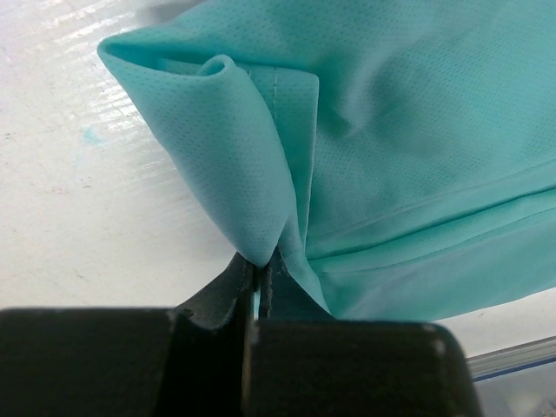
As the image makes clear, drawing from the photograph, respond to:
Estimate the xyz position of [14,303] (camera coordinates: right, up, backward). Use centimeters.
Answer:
(-13.2, -4.7, -16.9)

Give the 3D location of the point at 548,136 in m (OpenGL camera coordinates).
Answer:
(0.108, 0.029, -0.133)

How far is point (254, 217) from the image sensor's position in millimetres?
110

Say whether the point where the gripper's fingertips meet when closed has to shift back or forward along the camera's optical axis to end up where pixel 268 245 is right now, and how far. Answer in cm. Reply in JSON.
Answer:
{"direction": "back", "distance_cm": 3.0}

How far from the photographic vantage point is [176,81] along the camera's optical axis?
0.264 ft

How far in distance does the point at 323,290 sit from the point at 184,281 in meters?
0.075

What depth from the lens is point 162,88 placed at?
81 millimetres

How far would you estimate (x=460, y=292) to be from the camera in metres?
0.217

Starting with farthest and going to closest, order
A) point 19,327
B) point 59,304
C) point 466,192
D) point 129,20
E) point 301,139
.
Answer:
point 59,304 → point 466,192 → point 301,139 → point 129,20 → point 19,327

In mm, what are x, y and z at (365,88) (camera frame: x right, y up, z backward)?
(28, 39, -108)

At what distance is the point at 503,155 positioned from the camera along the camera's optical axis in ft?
0.446

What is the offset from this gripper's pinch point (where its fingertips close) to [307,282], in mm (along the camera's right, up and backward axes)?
(21, -18, -20)

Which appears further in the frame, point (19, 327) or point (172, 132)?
point (172, 132)

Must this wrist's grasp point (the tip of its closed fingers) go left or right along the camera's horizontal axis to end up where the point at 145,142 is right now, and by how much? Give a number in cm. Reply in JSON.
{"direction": "left", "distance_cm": 3.8}

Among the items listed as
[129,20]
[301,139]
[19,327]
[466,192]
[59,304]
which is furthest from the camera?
[59,304]

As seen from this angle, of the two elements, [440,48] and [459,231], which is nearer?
[440,48]

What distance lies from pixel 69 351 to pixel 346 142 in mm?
109

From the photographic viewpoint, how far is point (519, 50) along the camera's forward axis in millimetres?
108

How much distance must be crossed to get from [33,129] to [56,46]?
0.098 feet

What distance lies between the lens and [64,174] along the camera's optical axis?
4.68 inches

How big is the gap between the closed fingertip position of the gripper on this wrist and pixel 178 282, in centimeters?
5.6

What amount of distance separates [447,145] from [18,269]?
0.622 ft

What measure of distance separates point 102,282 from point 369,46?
15.7 centimetres

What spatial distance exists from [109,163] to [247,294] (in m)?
0.071

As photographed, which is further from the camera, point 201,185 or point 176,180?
point 176,180

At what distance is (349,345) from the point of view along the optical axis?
32 millimetres

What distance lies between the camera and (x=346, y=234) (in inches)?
6.29
